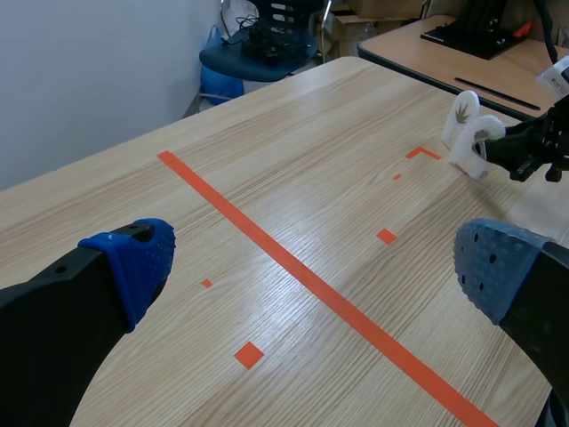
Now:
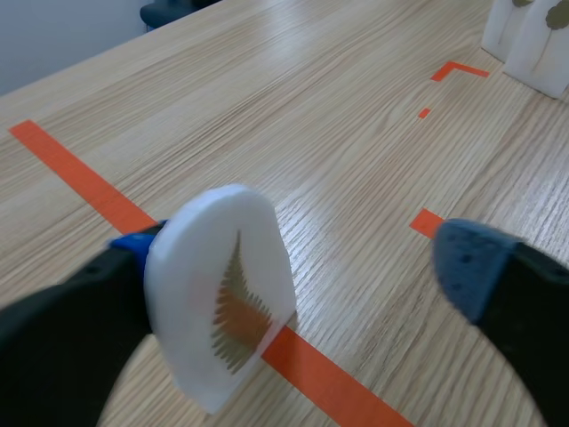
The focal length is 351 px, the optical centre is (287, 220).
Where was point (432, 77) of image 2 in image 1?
[406, 156]
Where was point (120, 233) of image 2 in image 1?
[229, 221]
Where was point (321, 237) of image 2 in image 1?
[331, 235]
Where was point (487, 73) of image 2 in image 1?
[440, 157]
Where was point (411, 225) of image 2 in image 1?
[376, 235]
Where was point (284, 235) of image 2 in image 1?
[312, 231]
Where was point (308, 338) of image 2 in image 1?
[321, 276]
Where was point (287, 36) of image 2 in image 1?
[322, 115]
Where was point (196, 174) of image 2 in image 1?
[267, 195]
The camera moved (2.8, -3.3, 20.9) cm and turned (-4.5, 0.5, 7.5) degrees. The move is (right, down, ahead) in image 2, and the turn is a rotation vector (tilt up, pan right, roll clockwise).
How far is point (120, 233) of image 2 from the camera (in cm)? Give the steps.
Same point in image 1: (229, 221)
Lens distortion: small
With the camera's turn undone = (229, 221) rotated by (4.5, -0.5, -7.5) degrees = (225, 201)
Shift in x = 225 − 120 = 105 px
Pixels from centre = 225 − 287 = -62 px
Depth = (focal length × move right − pixels from centre × move ahead) / shift = (351 × 2.8 − (-62) × 20.9) / 105 = (982.8 − (-1295.8)) / 105 = 2278.6 / 105 = 21.7 cm
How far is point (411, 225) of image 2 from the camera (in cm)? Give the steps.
Same point in image 1: (376, 235)
Lens distortion: small
With the camera's turn undone = (376, 235) rotated by (4.5, -0.5, -7.5) degrees = (372, 196)
Shift in x = 372 − 411 = -39 px
Pixels from centre = 372 − 287 = 85 px
Depth = (focal length × move right − pixels from centre × move ahead) / shift = (351 × 2.8 − 85 × 20.9) / (-39) = (982.8 − 1776.5) / (-39) = -793.7 / (-39) = 20.4 cm
